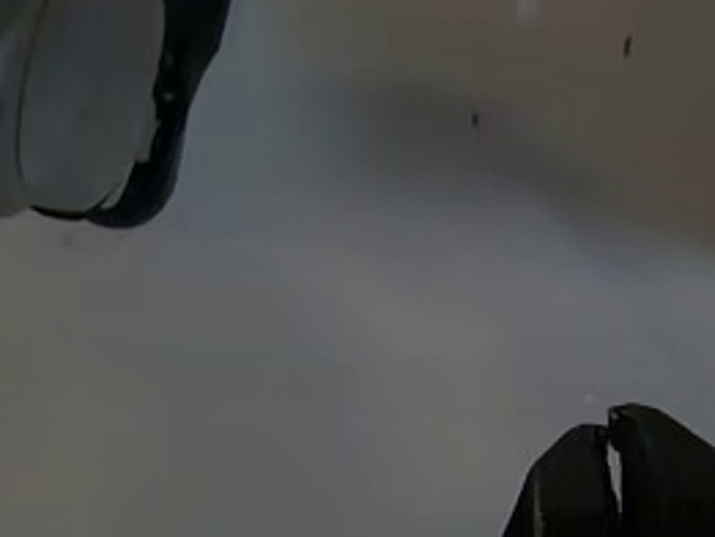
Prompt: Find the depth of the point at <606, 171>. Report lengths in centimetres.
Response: Looks like 63.0 centimetres.

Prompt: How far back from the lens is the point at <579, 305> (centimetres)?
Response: Around 65.9 centimetres.

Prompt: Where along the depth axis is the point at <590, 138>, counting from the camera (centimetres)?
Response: That's 62.3 centimetres.

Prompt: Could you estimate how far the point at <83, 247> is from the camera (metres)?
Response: Estimated at 0.644 metres.

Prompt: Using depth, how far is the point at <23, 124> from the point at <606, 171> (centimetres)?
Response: My estimate is 44.1 centimetres.

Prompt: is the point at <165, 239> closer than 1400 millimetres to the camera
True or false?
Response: True.

